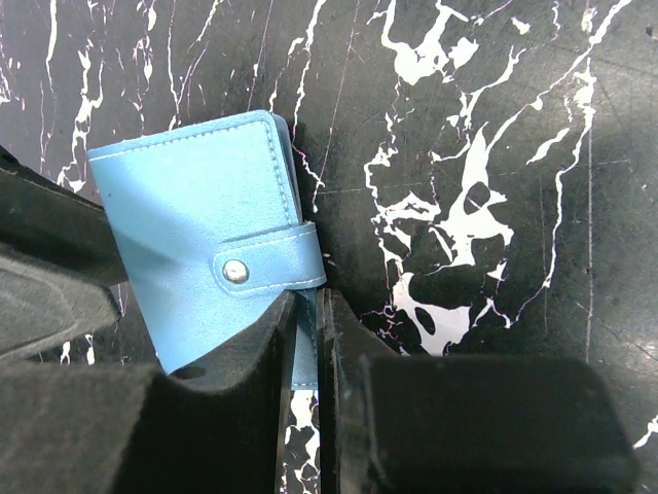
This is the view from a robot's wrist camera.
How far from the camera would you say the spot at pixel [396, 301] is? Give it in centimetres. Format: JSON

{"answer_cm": 13.9}

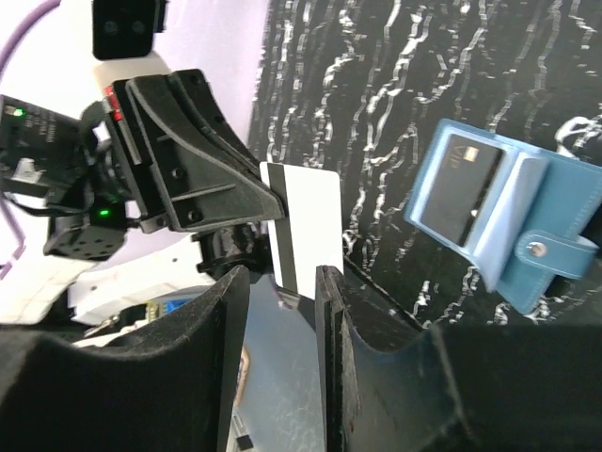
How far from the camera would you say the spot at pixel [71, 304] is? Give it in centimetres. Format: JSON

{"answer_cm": 48.8}

